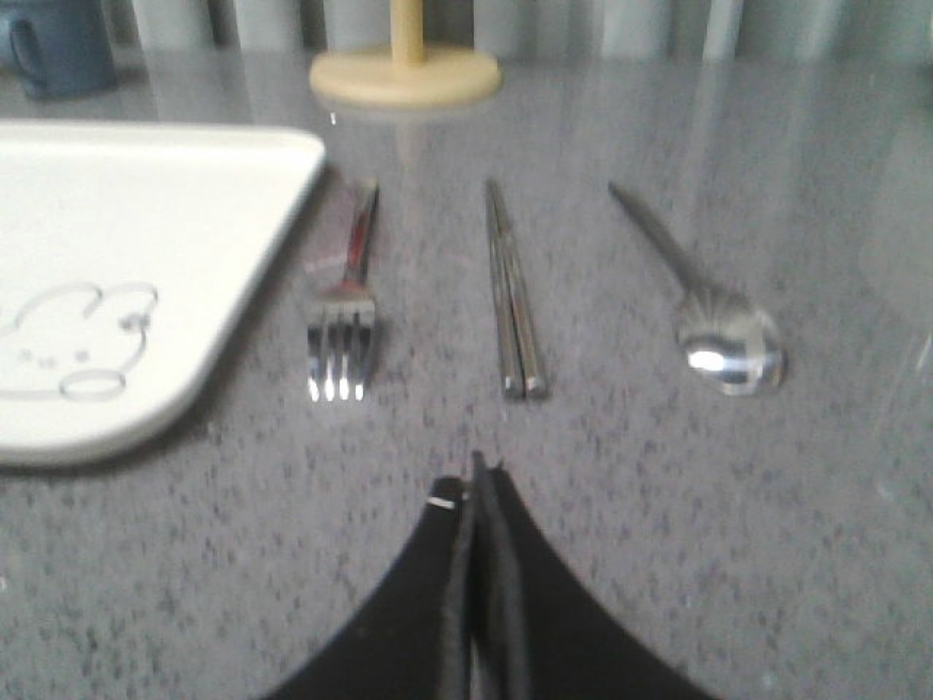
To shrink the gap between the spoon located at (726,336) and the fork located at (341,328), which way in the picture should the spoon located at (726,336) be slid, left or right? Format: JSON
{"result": "left"}
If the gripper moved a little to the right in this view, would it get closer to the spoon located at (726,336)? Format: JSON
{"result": "yes"}
